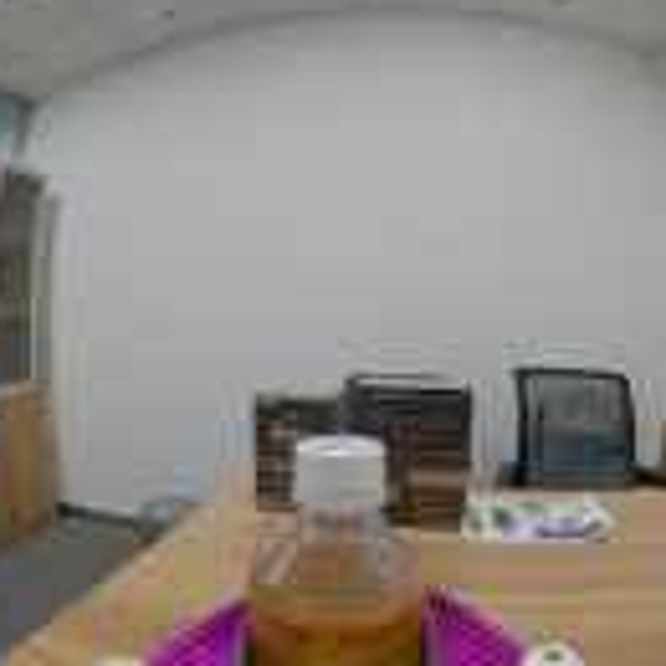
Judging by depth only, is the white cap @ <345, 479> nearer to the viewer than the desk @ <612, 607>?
yes
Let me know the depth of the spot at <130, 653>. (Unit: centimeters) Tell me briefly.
The range from the camera to the spot at <130, 653> is 23.4 cm.
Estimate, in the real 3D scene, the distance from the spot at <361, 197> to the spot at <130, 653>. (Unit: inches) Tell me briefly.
A string stretched from the spot at <361, 197> to the spot at <130, 653> would measure 64.1 in.
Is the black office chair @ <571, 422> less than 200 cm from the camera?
yes
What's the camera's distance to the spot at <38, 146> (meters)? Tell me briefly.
The camera sees the spot at <38, 146> at a depth of 1.966 m.
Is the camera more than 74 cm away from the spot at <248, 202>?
yes
